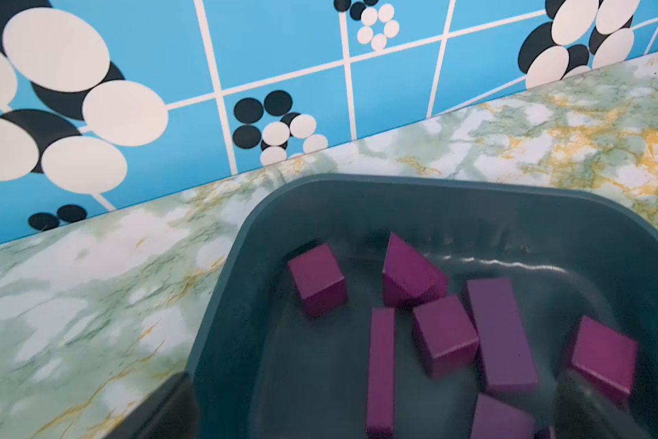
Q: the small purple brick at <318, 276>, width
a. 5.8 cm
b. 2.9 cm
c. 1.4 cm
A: b
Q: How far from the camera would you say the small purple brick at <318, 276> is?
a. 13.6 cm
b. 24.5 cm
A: b
